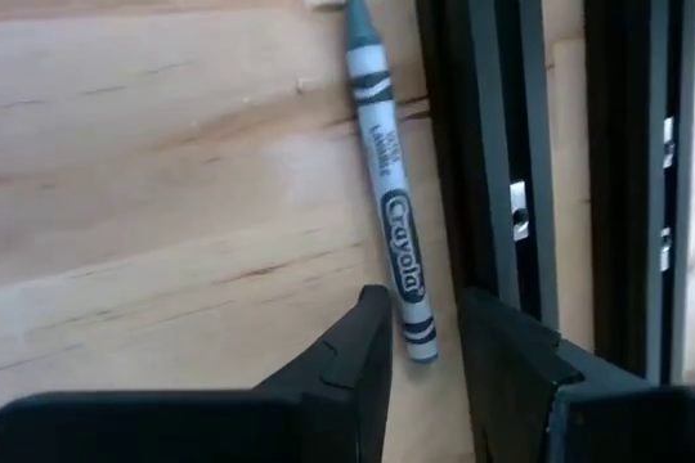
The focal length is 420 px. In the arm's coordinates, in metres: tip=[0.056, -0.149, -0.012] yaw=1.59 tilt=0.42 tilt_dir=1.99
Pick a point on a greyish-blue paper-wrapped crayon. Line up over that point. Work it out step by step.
Greyish-blue paper-wrapped crayon: pixel (385, 193)
Where the gripper would land: (432, 302)
Error right in the picture ≈ -0.013 m
Error up in the picture ≈ 0.029 m
Picture right, in the arm's axes = (cos(yaw), sin(yaw)) = (cos(1.59), sin(1.59)) = (-0.019, 1.000)
Picture up, in the arm's axes = (-sin(yaw), cos(yaw)) = (-1.000, -0.019)
Move = error right × picture right + error up × picture up = -0.013 × (-0.019, 1.000) + 0.029 × (-1.000, -0.019) = (-0.029, -0.014) m
New position = tip + move = (0.056, -0.149) + (-0.029, -0.014) = (0.027, -0.163) m
Length of the move = √((-0.029)² + (-0.014)²) = 0.032 m
Lined up to begin with (within 0.02 m)? 0.032 ≥ 0.02, so no
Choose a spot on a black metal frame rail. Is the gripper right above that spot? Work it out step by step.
Black metal frame rail: pixel (480, 153)
Where the gripper would land: (432, 302)
Error right in the picture ≈ 0.007 m
Error up in the picture ≈ 0.038 m
Picture right, in the arm's axes = (cos(yaw), sin(yaw)) = (cos(1.59), sin(1.59)) = (-0.019, 1.000)
Picture up, in the arm's axes = (-sin(yaw), cos(yaw)) = (-1.000, -0.019)
Move = error right × picture right + error up × picture up = 0.007 × (-0.019, 1.000) + 0.038 × (-1.000, -0.019) = (-0.038, 0.006) m
New position = tip + move = (0.056, -0.149) + (-0.038, 0.006) = (0.018, -0.143) m
Length of the move = √((-0.038)² + 0.006²) = 0.038 m
Lined up (within 0.02 m)? 0.038 ≥ 0.02, so no
